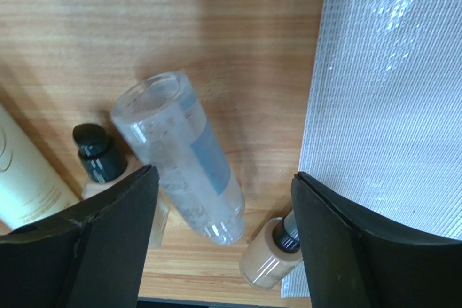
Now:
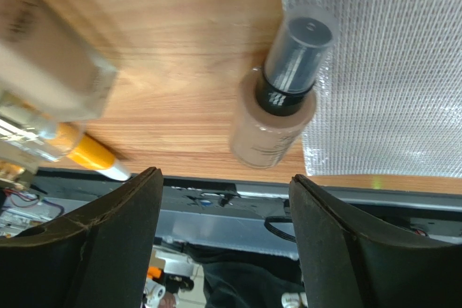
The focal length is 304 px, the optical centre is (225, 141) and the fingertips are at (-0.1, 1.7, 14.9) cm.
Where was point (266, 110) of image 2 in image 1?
[279, 247]
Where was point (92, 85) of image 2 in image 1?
[158, 224]
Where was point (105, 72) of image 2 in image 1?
[164, 213]
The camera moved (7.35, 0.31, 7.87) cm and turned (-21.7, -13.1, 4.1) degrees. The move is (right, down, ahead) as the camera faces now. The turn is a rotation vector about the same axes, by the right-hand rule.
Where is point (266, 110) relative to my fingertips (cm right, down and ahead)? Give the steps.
In image 1: (279, 247)
Lens distortion: small
Corrected for the turn = (279, 247) rotated by (21.7, 13.1, -4.1) degrees = (354, 124)
Disparity in x = 354 - 266 = 88 px
Pixels from centre = 354 - 225 = 129 px
Depth = (focal length * move right - pixels from centre * move ahead) / disparity = (304 * 7.35 - 129 * 7.87) / 88 = (2234.4 - 1015.23) / 88 = 1219.17 / 88 = 13.9 cm
Right of the camera = (x - centre x) * depth / focal length = (266 - 225) * 13.9 / 304 = 1.9 cm
Down from the camera = (y - centre y) * depth / focal length = (110 - 141) * 13.9 / 304 = -1.4 cm
Offset = (right, down, depth) - fingertips = (1.9, -1.4, 13.9) - (-0.1, 1.7, 14.9) = (2.0, -3.1, -1.0) cm
If I closed now, would that point be between the fingertips? no
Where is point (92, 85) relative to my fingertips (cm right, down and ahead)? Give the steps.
In image 1: (158, 224)
Lens distortion: small
Corrected for the turn = (158, 224) rotated by (21.7, 13.1, -4.1) degrees = (232, 108)
Disparity in x = 232 - 92 = 140 px
Pixels from centre = 232 - 225 = 7 px
Depth = (focal length * move right - pixels from centre * move ahead) / disparity = (304 * 7.35 - 7 * 7.87) / 140 = (2234.4 - 55.09) / 140 = 2179.31 / 140 = 15.6 cm
Right of the camera = (x - centre x) * depth / focal length = (92 - 225) * 15.6 / 304 = -6.8 cm
Down from the camera = (y - centre y) * depth / focal length = (85 - 141) * 15.6 / 304 = -2.9 cm
Offset = (right, down, depth) - fingertips = (-6.8, -2.9, 15.6) - (-0.1, 1.7, 14.9) = (-6.7, -4.6, 0.7) cm
If I closed now, would that point be between the fingertips? no
